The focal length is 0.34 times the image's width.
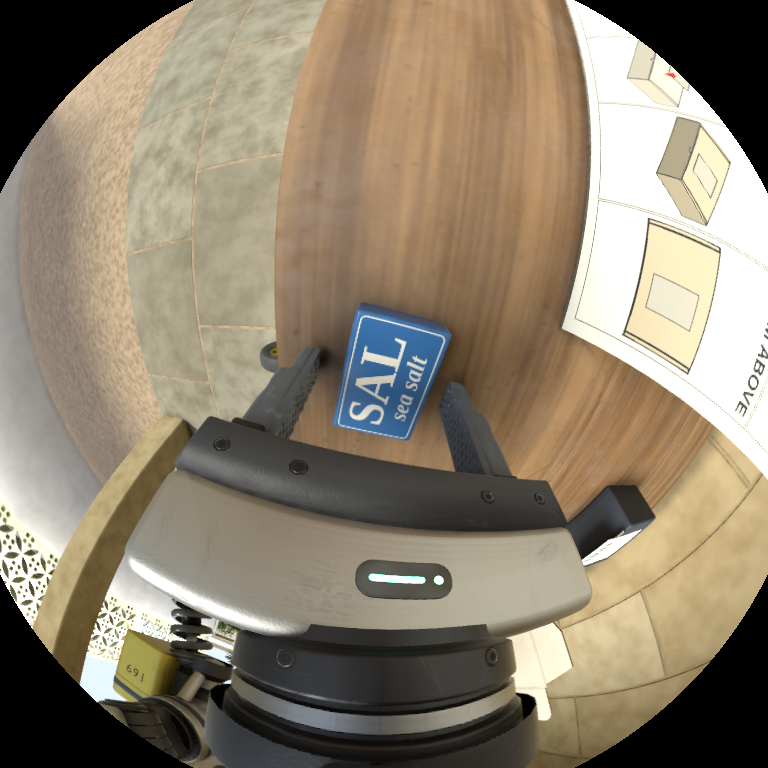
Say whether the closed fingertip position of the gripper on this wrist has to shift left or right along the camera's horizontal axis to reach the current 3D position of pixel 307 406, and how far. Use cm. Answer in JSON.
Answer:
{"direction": "left", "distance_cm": 5.3}

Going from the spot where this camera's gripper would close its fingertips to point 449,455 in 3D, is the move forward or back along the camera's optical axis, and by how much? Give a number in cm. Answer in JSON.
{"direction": "forward", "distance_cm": 4.4}

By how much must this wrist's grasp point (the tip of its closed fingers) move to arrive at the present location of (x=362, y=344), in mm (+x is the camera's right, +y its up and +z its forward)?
(-10, 17, -23)

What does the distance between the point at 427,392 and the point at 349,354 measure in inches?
1.89

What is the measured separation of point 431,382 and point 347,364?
47mm

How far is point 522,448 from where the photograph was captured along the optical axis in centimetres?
19.5

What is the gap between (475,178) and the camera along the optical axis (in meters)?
0.100

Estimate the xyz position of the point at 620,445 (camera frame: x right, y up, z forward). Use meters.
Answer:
(0.271, -0.070, 0.202)

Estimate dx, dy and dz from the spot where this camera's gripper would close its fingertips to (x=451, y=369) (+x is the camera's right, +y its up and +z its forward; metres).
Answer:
(0.043, 0.006, 0.006)

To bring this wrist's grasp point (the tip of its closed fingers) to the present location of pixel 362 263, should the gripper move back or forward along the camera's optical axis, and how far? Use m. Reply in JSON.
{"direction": "back", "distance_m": 0.026}

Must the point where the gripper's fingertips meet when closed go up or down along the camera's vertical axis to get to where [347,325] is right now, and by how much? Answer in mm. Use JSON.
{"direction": "up", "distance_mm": 31}

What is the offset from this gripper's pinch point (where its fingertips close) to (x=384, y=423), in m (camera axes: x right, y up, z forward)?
(0.001, -0.026, 0.002)

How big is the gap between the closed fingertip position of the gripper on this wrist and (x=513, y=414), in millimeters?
104

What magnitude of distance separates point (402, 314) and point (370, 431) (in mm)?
73

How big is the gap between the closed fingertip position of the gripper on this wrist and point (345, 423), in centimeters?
3.5

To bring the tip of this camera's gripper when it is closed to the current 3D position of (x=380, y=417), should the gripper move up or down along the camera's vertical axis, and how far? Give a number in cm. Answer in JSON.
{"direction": "down", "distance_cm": 2.3}

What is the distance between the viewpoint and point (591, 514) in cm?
24.6

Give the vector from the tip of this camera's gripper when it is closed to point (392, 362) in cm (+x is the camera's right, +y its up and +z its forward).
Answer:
(0.5, 0.9, -1.8)

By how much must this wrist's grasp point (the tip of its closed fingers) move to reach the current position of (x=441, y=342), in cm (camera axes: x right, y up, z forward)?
(3.0, 1.8, -2.4)

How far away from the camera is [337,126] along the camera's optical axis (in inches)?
3.38
